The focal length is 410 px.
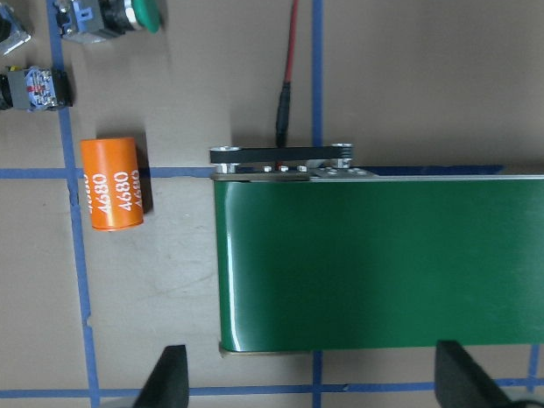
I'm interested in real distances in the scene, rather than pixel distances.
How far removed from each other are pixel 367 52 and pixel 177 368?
13.33 inches

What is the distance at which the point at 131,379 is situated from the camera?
0.437m

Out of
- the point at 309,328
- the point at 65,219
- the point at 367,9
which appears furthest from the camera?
the point at 65,219

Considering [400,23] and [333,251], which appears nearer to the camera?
[333,251]

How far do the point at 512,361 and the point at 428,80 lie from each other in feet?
1.053

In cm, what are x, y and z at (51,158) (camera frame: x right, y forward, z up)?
(-21.3, 39.4, 4.4)

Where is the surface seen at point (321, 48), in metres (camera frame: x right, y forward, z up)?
(0.047, 0.379, 0.145)

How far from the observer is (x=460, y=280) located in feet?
1.138

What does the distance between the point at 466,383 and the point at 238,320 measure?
0.248 meters

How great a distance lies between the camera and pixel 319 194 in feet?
1.086

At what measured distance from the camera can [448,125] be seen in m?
0.395

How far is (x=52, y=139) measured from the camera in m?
0.391

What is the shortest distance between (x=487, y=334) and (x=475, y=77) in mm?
239

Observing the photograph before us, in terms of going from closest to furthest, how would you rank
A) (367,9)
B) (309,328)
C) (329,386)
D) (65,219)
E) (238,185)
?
(238,185)
(309,328)
(367,9)
(65,219)
(329,386)

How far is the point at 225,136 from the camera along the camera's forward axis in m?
0.391

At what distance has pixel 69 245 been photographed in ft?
1.341

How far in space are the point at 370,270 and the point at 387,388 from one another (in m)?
0.187

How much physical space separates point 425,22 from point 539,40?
0.113 metres

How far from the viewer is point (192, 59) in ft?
1.242

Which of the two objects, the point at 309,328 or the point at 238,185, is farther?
the point at 309,328

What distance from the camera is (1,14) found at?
0.341 m

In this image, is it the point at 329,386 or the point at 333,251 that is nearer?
the point at 333,251

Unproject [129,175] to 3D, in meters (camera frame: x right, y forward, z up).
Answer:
(-0.127, 0.363, 0.025)
